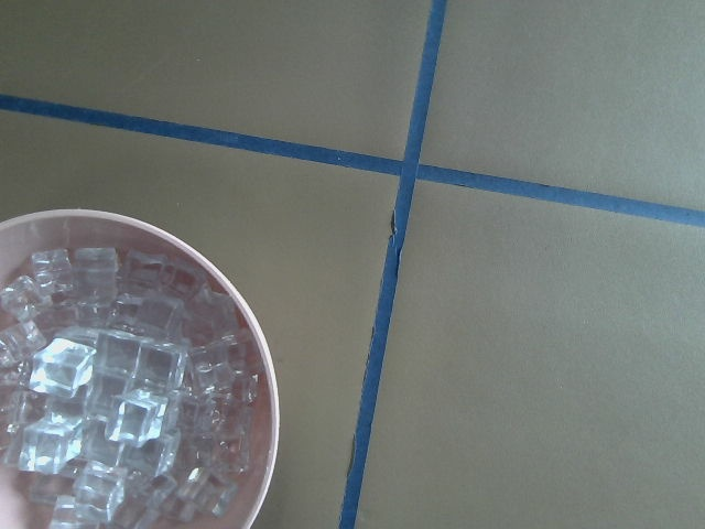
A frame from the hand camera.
**Question:** Is the spot at (x=372, y=476) nearer the camera than the spot at (x=150, y=334), or is it the reverse?
**Answer:** the spot at (x=150, y=334)

**Question:** What is the depth value of the spot at (x=530, y=503)?
**Answer:** 33.6 cm

**Question:** Can you tell how far the spot at (x=386, y=22) is from the camera?
**Answer:** 34.1 cm

**Question:** Please compute the straight-line distance between the spot at (x=372, y=476) and the spot at (x=293, y=466).
**Answer:** 5.3 cm

**Question:** Please report the distance between the lens and the spot at (x=576, y=298).
**Answer:** 33.7 cm

**Question:** Distance of the spot at (x=281, y=22) from the lens?
**Answer:** 34.3 cm

**Question:** Under 60 cm from the camera, the spot at (x=293, y=466)?
**Answer:** yes

